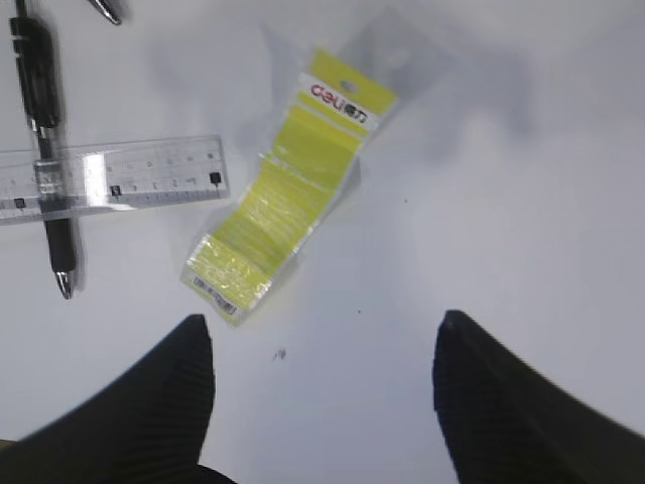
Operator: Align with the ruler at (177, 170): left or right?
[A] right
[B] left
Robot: [B] left
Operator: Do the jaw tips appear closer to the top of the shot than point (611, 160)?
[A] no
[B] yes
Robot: [A] no
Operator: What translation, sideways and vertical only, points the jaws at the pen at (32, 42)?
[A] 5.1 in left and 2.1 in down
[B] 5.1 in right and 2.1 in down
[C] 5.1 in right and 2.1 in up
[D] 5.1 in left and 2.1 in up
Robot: [D] 5.1 in left and 2.1 in up
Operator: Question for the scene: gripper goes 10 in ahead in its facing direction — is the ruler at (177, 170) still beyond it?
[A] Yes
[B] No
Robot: [B] No
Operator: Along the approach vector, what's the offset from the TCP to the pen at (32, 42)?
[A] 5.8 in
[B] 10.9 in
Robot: [A] 5.8 in
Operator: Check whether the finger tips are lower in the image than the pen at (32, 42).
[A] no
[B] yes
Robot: [B] yes
